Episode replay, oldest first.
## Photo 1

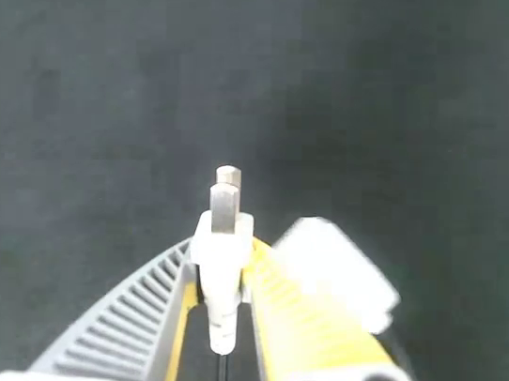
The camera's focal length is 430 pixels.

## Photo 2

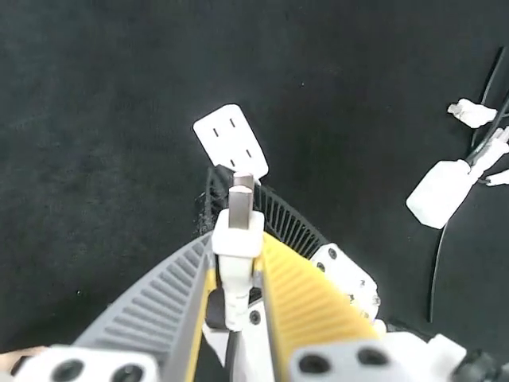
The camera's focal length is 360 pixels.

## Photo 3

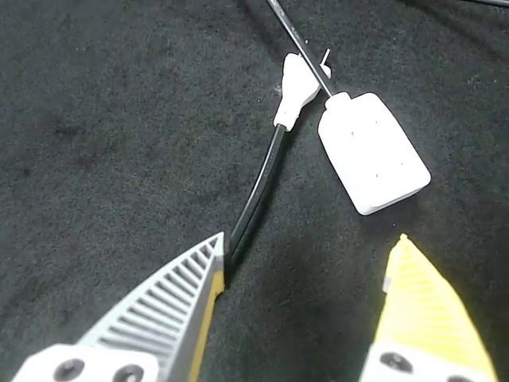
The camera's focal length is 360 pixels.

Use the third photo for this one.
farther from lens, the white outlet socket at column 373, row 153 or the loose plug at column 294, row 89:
The loose plug.
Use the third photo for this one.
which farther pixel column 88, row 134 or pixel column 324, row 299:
Pixel column 88, row 134.
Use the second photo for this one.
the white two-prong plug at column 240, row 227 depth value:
12 centimeters.
